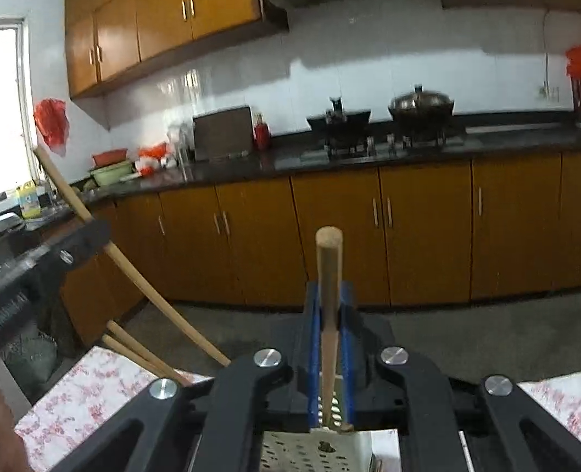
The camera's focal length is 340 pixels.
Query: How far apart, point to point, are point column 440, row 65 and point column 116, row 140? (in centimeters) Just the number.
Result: 242.0
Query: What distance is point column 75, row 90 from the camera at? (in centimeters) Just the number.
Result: 191.9
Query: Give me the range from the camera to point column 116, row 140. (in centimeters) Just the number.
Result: 242.0
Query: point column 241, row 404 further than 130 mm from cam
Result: No
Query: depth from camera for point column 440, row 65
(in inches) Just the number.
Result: 59.5
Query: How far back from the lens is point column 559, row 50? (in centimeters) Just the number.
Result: 121.2
